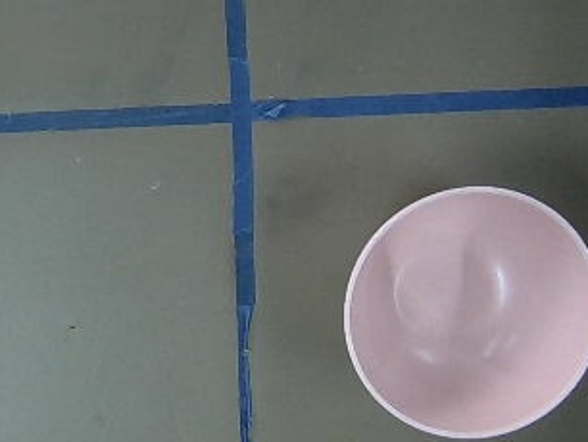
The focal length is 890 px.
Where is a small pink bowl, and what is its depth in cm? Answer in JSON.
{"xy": [471, 318], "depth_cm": 45.9}
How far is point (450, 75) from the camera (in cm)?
44.4
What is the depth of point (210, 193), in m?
0.454
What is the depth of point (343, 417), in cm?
47.2
